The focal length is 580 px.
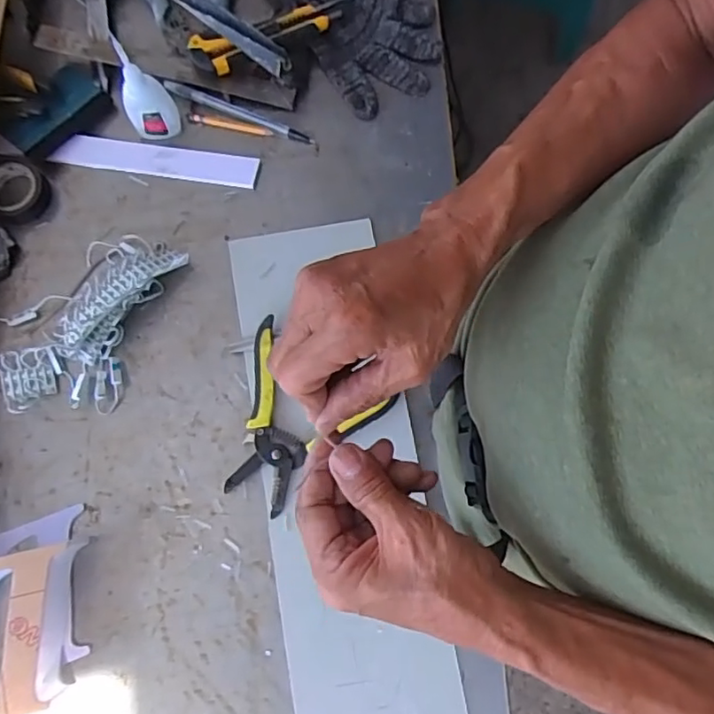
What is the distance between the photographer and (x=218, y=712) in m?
0.472

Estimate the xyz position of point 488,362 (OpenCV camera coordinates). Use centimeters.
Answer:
(7.5, 0.3, 33.2)

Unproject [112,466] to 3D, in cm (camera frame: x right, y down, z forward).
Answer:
(-21.7, 9.8, 52.2)

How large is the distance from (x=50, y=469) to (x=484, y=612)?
1.339 ft

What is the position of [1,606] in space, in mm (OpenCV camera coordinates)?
(-304, 213, 500)

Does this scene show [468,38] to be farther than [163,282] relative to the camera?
Yes

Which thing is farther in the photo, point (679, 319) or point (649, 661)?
point (649, 661)

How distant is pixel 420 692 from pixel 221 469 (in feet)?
0.827

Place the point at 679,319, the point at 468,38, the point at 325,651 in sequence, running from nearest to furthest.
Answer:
the point at 679,319 → the point at 325,651 → the point at 468,38

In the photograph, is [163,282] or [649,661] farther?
[163,282]

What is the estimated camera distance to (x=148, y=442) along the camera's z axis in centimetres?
52.7

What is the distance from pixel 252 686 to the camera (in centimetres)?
47.7

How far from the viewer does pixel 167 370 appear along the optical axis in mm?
541

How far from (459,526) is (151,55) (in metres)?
0.535

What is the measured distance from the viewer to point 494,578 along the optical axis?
11.82 inches

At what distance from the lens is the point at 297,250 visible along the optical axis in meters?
0.561

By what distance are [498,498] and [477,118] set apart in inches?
50.66

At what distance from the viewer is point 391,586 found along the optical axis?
0.288 metres

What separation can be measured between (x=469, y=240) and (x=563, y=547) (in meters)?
0.171

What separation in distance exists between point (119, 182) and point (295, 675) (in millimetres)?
479

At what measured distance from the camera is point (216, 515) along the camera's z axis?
51.0 cm

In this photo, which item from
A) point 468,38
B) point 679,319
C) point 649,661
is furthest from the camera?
point 468,38

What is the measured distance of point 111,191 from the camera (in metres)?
0.574
